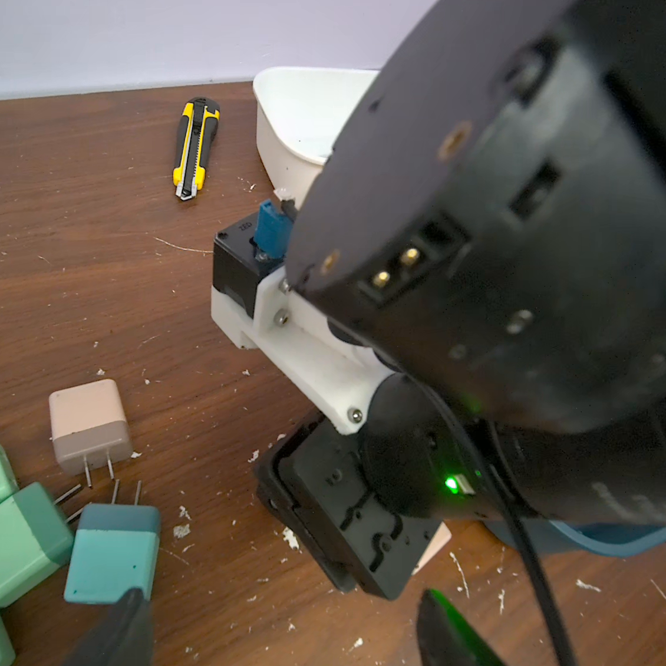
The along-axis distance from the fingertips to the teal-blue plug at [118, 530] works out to 3.6in.
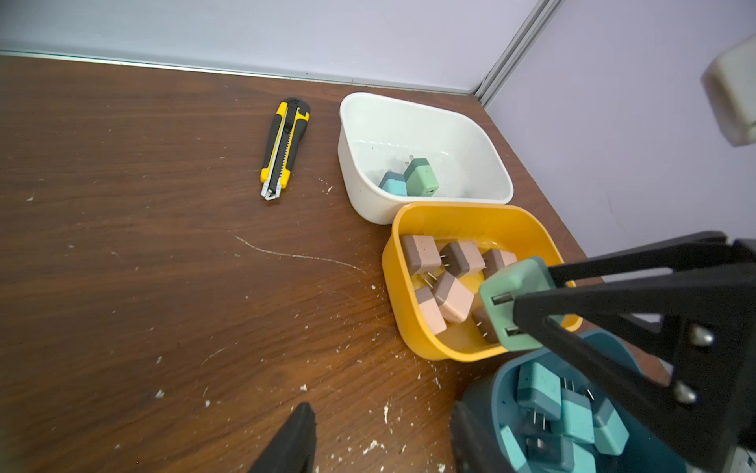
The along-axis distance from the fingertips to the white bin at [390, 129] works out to 15.0in.
